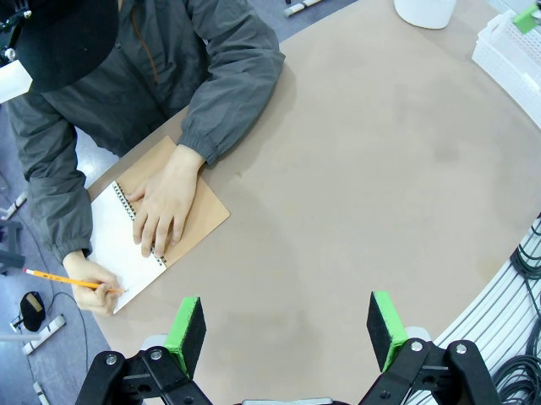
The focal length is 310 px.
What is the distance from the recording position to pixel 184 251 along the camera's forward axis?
1.588 feet

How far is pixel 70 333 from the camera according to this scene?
1.372 meters

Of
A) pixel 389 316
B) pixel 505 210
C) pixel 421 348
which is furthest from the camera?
pixel 505 210

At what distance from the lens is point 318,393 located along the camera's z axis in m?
0.395

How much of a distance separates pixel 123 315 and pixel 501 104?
2.712 ft

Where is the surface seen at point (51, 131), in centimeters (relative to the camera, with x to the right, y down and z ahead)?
(-41.3, -14.2, 46.5)

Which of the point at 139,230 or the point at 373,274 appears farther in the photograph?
the point at 139,230

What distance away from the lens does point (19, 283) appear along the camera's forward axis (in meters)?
1.509

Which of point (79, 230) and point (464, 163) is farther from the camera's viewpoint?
point (79, 230)

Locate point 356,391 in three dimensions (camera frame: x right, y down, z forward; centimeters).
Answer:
(13.0, 27.9, 38.7)

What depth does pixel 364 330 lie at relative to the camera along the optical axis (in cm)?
41.1

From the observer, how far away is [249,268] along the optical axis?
1.515ft

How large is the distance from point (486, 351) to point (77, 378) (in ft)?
6.176

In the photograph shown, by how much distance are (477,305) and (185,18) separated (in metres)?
0.789

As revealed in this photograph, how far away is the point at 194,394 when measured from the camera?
77 millimetres

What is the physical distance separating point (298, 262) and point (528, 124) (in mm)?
548

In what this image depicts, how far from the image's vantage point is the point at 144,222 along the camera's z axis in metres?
0.476
